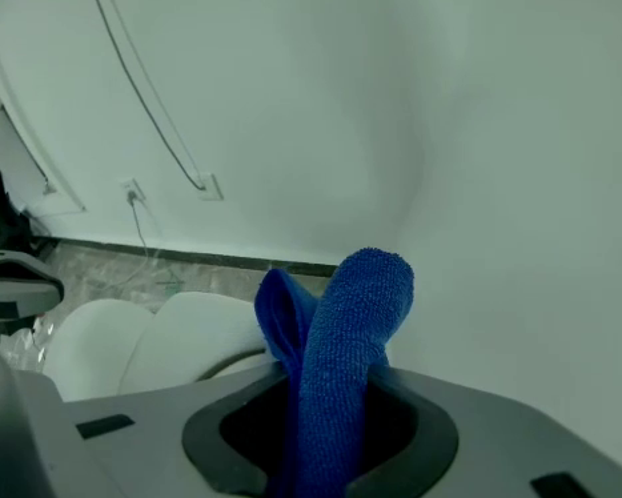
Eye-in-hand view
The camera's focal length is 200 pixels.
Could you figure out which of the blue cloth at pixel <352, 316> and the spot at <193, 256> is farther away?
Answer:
The spot at <193, 256>
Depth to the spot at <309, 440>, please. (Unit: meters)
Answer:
0.058 meters
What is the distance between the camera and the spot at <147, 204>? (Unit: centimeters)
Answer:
66.0 centimeters
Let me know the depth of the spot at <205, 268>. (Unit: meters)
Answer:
0.870 meters
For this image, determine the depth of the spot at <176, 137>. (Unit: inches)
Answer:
17.9 inches
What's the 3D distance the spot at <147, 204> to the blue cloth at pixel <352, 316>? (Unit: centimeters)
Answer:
89.1 centimeters
